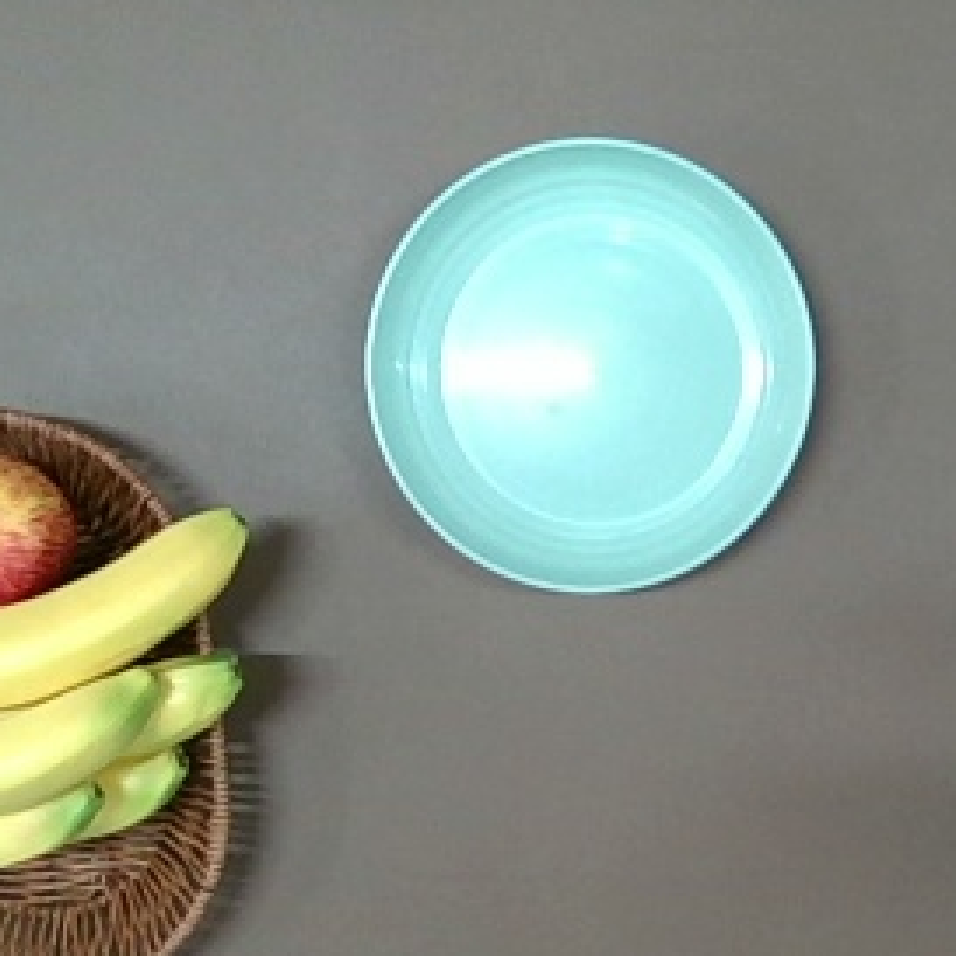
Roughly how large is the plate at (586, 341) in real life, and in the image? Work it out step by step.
Real span ≈ 19.8 cm
Edge pixels: (590, 138), (590, 590)
Span in pixels = 590 - 138 = 452 px
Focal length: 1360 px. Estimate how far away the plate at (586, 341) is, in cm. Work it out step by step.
Depth = focal length * real span / span in pixels = 1360 * 19.8 / 452 = 59.6 cm
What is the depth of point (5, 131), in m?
0.620
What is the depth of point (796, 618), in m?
0.630
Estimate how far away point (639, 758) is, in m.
0.639
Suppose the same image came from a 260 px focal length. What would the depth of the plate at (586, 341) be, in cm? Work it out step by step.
Depth = focal length * real span / span in pixels = 260 * 19.8 / 452 = 11.4 cm
